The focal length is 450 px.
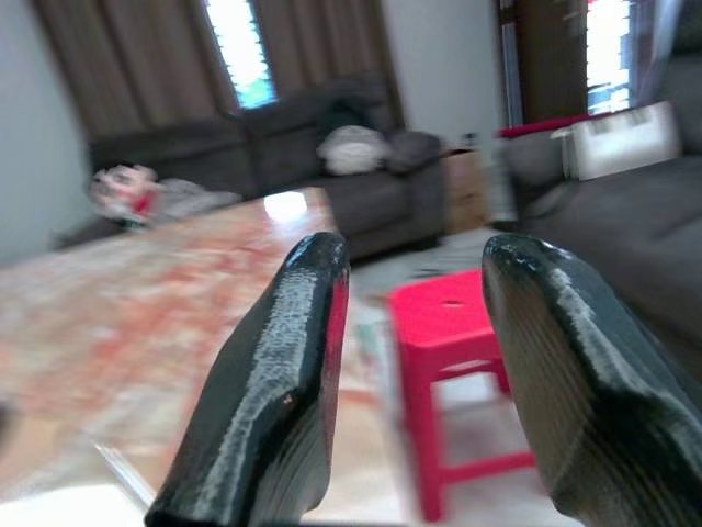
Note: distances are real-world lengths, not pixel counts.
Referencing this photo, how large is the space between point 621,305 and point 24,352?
0.621 m

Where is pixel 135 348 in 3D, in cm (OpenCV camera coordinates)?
(-22.0, 9.6, 46.1)

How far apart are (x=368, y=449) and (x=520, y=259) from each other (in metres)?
0.229

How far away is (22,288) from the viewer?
80.5 centimetres

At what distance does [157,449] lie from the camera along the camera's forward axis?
314 mm

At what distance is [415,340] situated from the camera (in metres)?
0.856

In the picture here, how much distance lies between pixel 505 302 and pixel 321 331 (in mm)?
42

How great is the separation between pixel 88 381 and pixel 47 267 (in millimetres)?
582

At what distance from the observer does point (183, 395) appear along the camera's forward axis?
36.5 centimetres

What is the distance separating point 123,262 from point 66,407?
1.458 ft

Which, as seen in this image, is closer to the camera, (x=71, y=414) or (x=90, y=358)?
(x=71, y=414)

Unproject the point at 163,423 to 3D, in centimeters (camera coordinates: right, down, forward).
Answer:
(-14.0, 12.8, 33.9)

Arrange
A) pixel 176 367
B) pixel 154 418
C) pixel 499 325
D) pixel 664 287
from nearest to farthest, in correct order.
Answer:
1. pixel 499 325
2. pixel 154 418
3. pixel 176 367
4. pixel 664 287

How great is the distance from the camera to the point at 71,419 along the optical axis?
37.0 centimetres

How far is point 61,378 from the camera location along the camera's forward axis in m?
0.439

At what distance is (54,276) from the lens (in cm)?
82.3

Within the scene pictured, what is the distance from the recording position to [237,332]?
2.59 inches

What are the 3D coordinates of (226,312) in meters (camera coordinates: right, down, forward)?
(-0.134, 0.062, 0.491)

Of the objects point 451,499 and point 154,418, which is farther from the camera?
point 451,499

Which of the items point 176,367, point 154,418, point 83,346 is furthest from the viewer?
point 83,346

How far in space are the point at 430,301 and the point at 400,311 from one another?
68 millimetres

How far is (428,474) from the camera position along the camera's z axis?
2.986 ft

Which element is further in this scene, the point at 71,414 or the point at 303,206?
the point at 303,206
